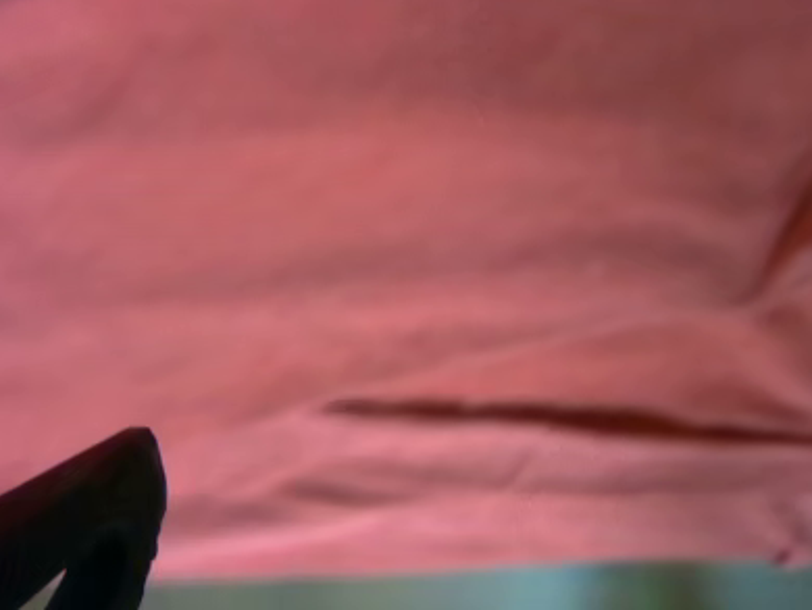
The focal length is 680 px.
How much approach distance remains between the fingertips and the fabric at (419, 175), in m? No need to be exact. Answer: approximately 0.09m
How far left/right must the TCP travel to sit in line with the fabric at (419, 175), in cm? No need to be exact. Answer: left by 2cm
